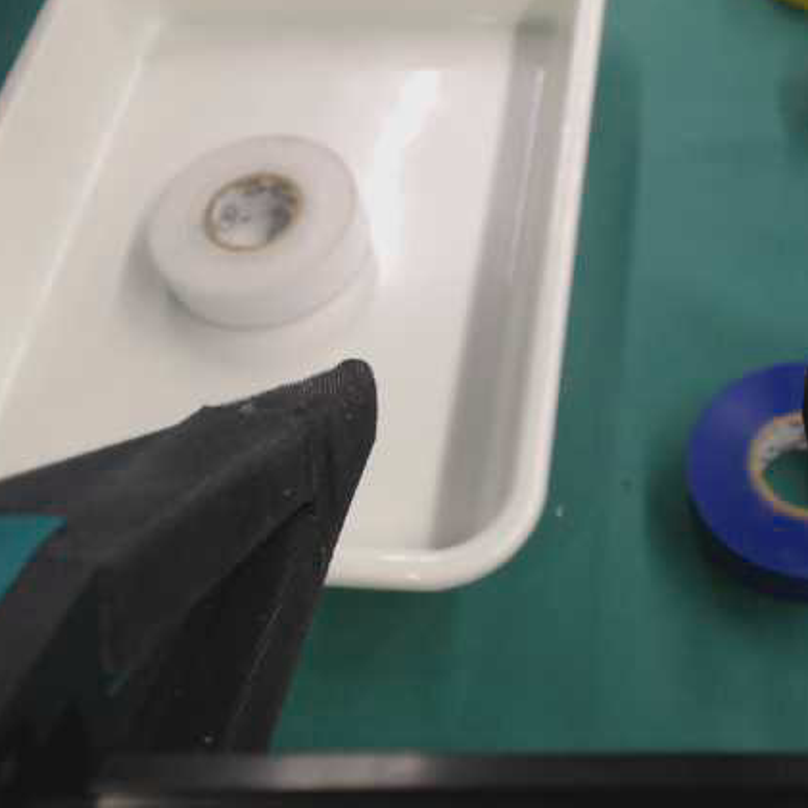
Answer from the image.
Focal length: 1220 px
[INFO] the white roll at (258, 231) width (real): 0.074 meters
[INFO] more distant of the blue roll at (778, 544) / the white roll at (258, 231): the white roll
